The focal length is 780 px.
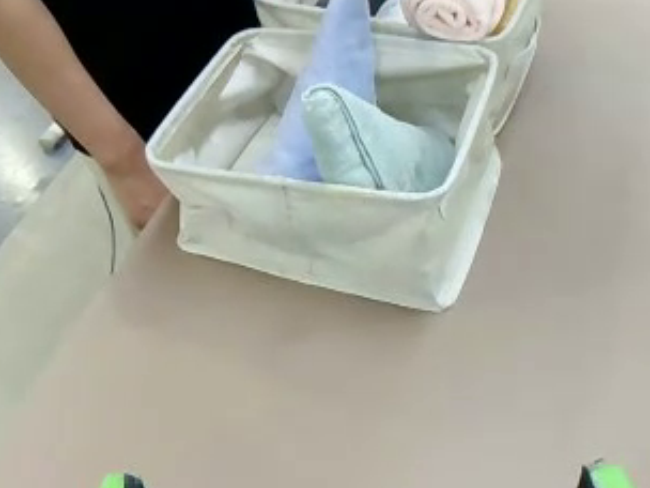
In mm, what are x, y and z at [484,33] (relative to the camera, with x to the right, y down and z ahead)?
(150, -201, 706)

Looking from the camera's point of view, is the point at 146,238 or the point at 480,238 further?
the point at 146,238

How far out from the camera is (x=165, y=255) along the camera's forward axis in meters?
0.753

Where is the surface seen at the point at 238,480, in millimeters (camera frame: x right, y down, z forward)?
(-70, 188, 595)

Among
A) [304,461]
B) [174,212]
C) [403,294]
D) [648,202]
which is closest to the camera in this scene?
[304,461]

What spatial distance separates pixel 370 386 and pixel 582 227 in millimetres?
264

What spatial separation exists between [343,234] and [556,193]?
247 millimetres

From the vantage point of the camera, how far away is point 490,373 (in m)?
0.633

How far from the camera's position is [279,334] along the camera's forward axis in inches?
26.78

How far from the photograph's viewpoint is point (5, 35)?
0.747 m

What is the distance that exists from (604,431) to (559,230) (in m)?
0.215

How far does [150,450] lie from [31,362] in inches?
51.57

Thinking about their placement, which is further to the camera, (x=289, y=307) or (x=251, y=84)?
(x=251, y=84)

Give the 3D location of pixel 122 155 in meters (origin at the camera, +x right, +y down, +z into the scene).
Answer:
(-0.235, -0.104, 0.876)

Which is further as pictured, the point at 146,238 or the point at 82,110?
the point at 82,110

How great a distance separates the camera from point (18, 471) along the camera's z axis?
2.025ft

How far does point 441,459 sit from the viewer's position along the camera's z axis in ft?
1.931

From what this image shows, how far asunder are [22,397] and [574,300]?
1.454 m

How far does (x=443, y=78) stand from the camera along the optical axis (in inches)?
29.06

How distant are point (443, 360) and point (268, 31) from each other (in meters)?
0.383

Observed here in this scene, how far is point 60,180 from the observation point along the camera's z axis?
221.2 centimetres

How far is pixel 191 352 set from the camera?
2.228 feet

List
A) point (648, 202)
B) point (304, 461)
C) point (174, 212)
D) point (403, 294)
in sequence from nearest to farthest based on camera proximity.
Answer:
point (304, 461) < point (403, 294) < point (648, 202) < point (174, 212)
